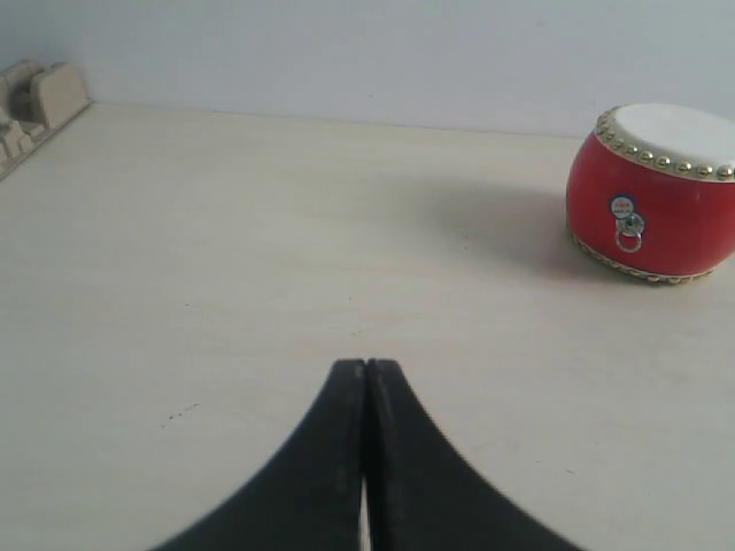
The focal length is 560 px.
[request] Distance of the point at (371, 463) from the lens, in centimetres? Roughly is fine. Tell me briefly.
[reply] The camera is 10 cm from the point at (371, 463).
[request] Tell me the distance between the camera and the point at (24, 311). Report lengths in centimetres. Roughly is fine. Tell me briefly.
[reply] Close to 39 cm.
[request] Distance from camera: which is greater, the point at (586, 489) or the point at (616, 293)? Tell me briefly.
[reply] Farther: the point at (616, 293)
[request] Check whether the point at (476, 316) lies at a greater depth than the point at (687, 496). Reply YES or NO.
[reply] YES
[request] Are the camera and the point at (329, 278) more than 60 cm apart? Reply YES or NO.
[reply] NO
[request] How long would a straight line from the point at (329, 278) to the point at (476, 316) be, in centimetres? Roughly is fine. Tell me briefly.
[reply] About 11 cm, straight-line.
